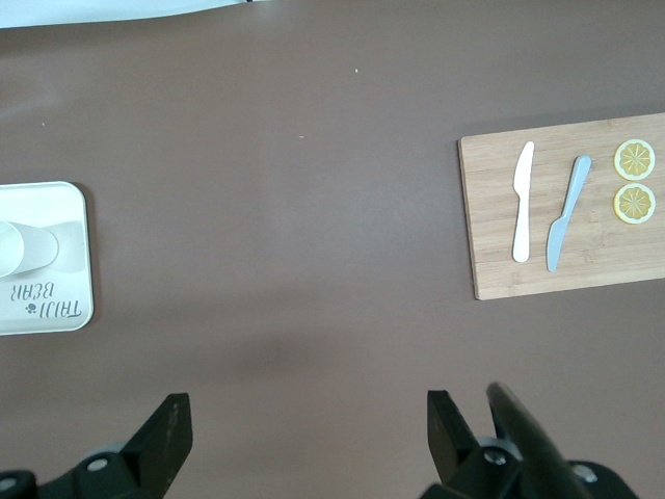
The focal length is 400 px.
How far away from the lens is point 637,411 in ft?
1.96

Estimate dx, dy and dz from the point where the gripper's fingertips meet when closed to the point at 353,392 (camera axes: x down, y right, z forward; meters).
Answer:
(0.150, 0.039, 0.434)

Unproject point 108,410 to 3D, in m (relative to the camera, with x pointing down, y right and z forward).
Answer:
(0.239, -0.341, 0.599)

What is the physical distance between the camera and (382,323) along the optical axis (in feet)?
1.95

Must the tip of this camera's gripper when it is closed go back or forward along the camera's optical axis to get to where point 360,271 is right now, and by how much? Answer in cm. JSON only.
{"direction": "forward", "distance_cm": 43.0}

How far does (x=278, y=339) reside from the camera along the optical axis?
1.955 ft

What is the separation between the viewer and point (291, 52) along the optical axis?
0.59 m

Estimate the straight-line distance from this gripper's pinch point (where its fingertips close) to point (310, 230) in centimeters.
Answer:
43.9

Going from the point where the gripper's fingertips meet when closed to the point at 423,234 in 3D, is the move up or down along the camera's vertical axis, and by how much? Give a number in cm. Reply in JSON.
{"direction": "up", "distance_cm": 8.4}

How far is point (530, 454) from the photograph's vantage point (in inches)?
4.02

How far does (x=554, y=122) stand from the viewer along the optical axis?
23.16 inches

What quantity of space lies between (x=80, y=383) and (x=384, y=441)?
1.527 feet

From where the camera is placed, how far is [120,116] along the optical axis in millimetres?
589

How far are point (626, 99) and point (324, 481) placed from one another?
724 mm

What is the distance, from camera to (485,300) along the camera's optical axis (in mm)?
595

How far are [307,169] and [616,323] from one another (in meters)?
0.52

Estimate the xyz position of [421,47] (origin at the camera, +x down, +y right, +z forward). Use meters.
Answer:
(-0.299, 0.127, 0.587)

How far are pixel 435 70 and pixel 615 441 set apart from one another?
61.6 cm

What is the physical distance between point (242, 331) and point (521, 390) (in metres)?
0.42

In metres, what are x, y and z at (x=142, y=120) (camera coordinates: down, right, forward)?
(-0.193, -0.283, 0.589)

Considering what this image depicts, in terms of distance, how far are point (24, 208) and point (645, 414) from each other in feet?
3.20

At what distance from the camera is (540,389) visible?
59.7 cm
